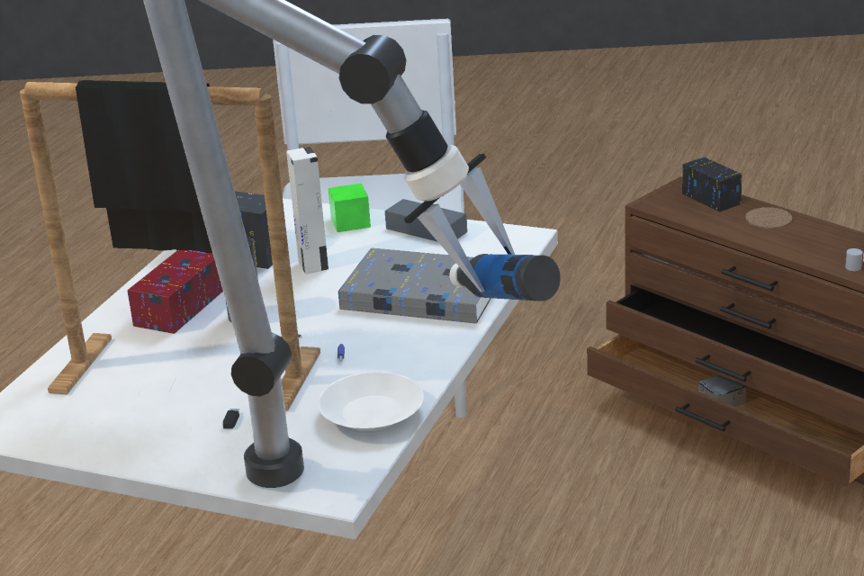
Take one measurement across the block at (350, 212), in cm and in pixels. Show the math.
Actual size ≈ 7.8 cm
Endpoints: (346, 185), (353, 229)
Apparent size = √((353 - 346)² + (229 - 185)²) = 45 px
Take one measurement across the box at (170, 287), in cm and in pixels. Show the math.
Actual size ≈ 9.7 cm
Endpoints: (155, 268), (194, 316)
Apparent size = √((194 - 155)² + (316 - 268)²) = 62 px
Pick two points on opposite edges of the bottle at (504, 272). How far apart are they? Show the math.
Actual size ≈ 4.9 cm
Endpoints: (504, 298), (505, 255)
Apparent size = √((505 - 504)² + (298 - 255)²) = 43 px
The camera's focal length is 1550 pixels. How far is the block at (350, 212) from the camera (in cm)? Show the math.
Depth = focal length × actual size / apparent size = 1550 × 7.8 / 45 = 268.7 cm
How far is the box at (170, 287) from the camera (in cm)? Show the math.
Depth = focal length × actual size / apparent size = 1550 × 9.7 / 62 = 242.5 cm
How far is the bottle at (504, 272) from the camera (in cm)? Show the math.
Depth = focal length × actual size / apparent size = 1550 × 4.9 / 43 = 176.6 cm
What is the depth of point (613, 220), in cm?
459.4
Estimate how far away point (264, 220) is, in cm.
251.1
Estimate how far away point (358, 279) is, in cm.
242.7
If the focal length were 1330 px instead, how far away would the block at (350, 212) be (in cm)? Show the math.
Depth = focal length × actual size / apparent size = 1330 × 7.8 / 45 = 230.5 cm
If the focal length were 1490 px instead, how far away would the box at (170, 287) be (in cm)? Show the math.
Depth = focal length × actual size / apparent size = 1490 × 9.7 / 62 = 233.1 cm
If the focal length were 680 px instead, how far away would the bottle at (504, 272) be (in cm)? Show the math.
Depth = focal length × actual size / apparent size = 680 × 4.9 / 43 = 77.5 cm
